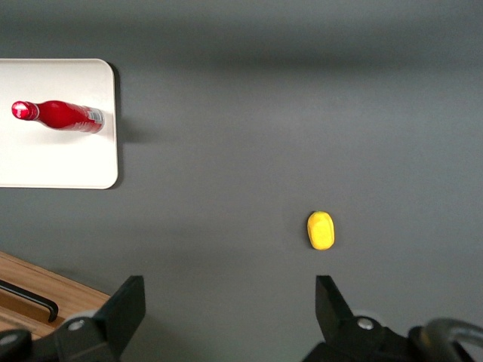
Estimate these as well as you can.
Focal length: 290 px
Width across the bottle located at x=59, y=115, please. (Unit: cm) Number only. 4.7
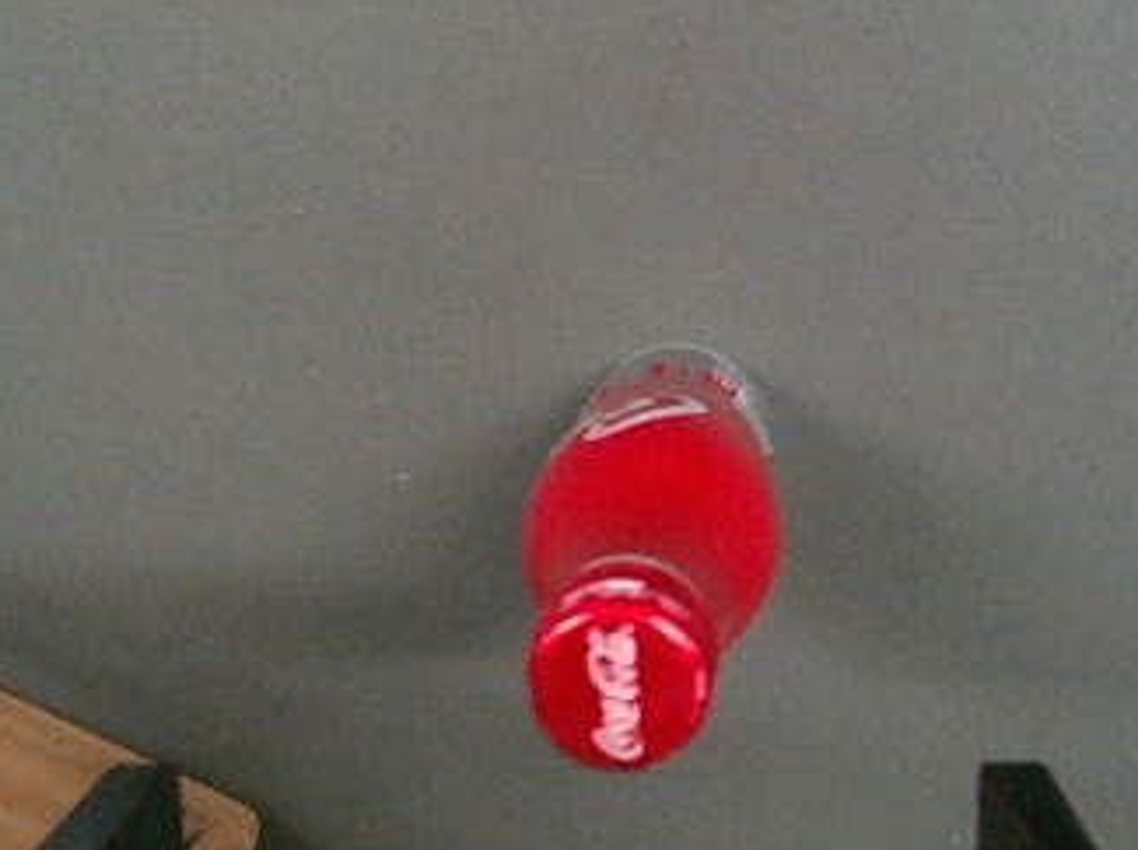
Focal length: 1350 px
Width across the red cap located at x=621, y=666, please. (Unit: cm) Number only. 2.7
